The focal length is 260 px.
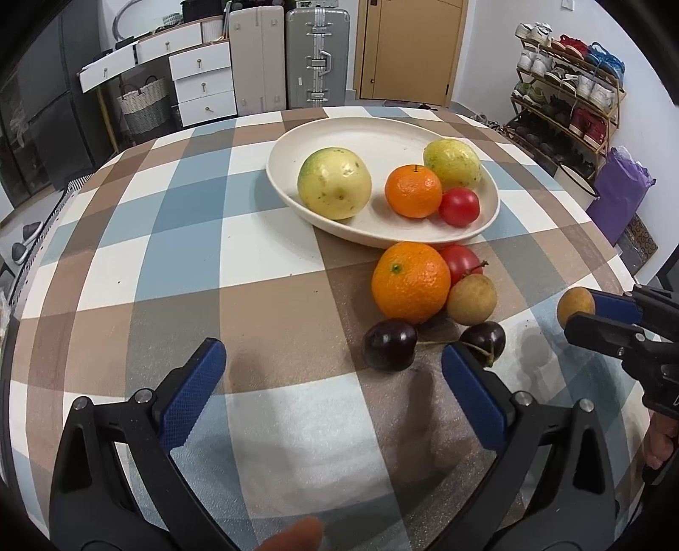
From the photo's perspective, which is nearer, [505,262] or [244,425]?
[244,425]

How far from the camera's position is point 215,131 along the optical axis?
358 mm

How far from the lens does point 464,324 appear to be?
0.463 feet

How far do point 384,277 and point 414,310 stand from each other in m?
0.03

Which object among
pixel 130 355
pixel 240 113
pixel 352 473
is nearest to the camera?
pixel 352 473

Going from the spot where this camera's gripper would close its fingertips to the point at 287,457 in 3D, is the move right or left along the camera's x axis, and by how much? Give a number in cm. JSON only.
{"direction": "left", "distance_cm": 2.4}

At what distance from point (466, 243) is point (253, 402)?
213 mm

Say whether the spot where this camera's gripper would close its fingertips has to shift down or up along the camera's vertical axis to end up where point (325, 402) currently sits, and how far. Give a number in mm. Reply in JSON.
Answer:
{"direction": "down", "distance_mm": 43}

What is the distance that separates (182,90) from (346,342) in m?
1.94

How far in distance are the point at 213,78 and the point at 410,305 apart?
1.84 meters

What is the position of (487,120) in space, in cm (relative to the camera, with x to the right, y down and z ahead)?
(135.4, -126.7, 172.1)

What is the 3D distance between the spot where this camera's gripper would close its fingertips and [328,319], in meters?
0.04

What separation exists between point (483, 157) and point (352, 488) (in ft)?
1.46

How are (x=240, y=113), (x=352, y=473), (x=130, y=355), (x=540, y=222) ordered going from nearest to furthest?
(x=352, y=473)
(x=130, y=355)
(x=540, y=222)
(x=240, y=113)

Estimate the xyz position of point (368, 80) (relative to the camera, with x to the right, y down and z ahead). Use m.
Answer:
(0.335, -1.721, 1.969)

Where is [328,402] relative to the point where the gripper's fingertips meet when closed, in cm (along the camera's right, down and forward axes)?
(-0.2, 4.3, 0.4)

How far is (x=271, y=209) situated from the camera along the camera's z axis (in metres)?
0.23

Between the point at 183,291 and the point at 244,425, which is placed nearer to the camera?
the point at 244,425

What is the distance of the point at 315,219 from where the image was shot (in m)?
0.18

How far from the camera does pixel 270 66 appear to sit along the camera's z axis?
1256mm

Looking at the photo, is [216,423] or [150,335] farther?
[150,335]

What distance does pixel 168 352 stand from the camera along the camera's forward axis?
0.14 metres

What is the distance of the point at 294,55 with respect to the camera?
122.2cm

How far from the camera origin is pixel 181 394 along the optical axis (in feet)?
0.23

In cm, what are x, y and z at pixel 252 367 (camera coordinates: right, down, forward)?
(-4.8, 6.2, 14.5)

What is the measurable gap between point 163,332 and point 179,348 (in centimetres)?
2.0

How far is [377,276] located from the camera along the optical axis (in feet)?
0.51
